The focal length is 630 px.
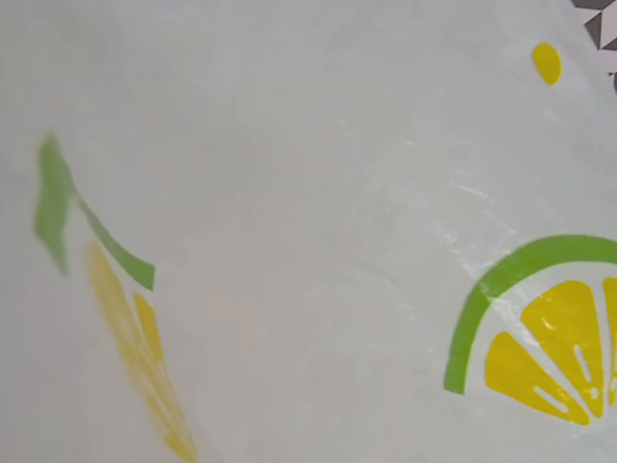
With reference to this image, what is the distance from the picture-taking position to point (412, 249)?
7.64 inches

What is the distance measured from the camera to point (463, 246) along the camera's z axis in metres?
0.19

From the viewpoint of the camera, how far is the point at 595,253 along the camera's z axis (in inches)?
7.68

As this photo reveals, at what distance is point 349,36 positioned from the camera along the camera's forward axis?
0.644 feet

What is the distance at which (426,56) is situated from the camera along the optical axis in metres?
0.20

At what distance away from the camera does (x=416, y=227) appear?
193mm

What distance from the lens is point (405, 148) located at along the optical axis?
19.3 centimetres

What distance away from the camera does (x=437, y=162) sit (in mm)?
193

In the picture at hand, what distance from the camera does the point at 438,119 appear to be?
195 millimetres
